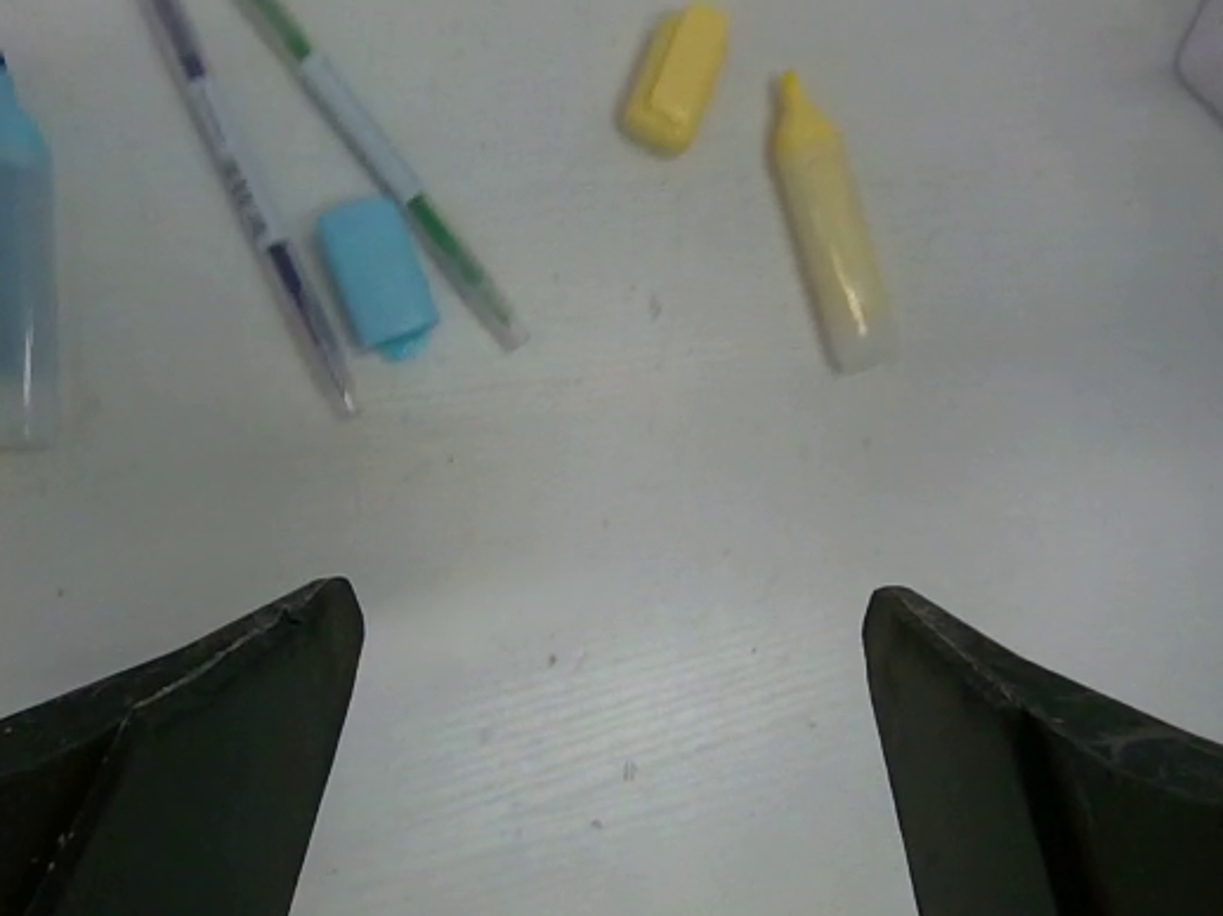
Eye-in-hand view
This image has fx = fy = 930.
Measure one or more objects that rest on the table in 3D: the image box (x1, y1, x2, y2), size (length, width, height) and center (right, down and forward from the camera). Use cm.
1. yellow eraser: [621, 2, 730, 153]; [4.7, 2.3, 1.7]; [1.9, -12.0, 30.1] cm

